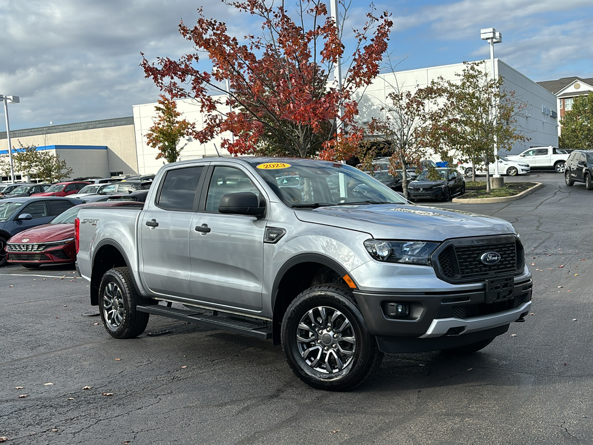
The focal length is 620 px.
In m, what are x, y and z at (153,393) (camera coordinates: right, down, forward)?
(-1.16, 1.39, 5.14)

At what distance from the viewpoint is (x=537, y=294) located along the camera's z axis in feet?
27.9

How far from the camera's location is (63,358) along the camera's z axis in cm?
638

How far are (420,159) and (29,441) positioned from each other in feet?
70.9

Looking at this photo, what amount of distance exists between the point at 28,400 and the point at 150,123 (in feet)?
175

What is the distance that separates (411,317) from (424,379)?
0.94 metres

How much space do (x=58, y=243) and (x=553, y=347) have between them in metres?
11.1

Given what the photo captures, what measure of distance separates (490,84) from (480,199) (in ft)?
20.2

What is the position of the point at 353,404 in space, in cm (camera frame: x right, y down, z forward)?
(42, 136, 467)

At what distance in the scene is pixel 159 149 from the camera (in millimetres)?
48229

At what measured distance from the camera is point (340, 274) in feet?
15.7

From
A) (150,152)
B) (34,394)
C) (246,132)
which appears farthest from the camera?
(150,152)

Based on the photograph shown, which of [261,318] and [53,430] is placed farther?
[261,318]

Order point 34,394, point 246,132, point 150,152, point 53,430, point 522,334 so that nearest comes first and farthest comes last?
point 53,430 → point 34,394 → point 522,334 → point 246,132 → point 150,152

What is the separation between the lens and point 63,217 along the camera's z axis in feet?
50.9

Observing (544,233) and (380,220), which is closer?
(380,220)

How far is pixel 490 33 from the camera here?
109ft

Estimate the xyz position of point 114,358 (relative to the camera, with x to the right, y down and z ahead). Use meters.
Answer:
(-1.81, 1.36, 6.28)

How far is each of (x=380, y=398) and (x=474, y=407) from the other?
70 centimetres

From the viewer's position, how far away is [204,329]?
7.47 m

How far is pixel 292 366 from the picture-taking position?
16.8 ft

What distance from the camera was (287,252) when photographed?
5170mm

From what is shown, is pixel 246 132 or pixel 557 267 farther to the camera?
pixel 246 132
